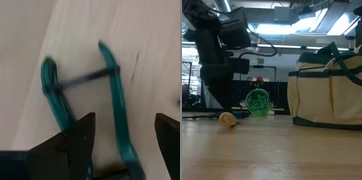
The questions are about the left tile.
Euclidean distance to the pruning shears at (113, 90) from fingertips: 0.9 inches
